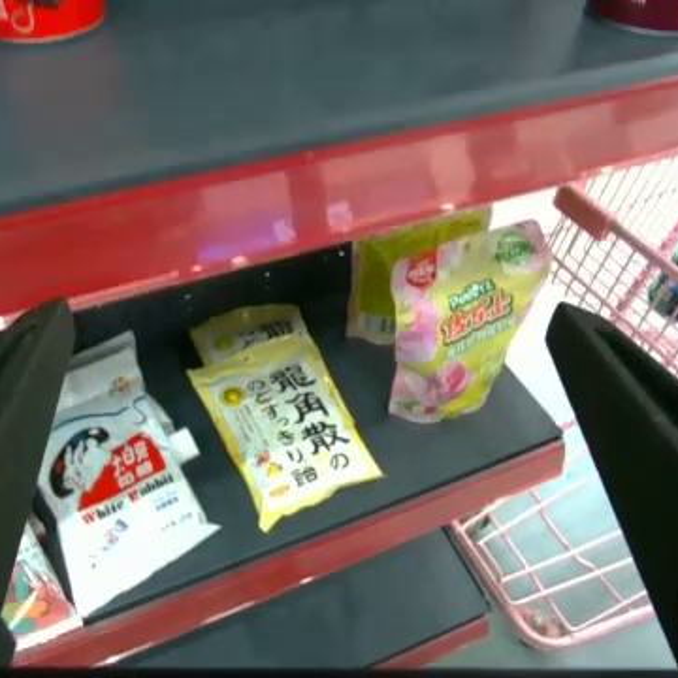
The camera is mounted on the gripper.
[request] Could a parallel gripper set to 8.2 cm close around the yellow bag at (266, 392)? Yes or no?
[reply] No
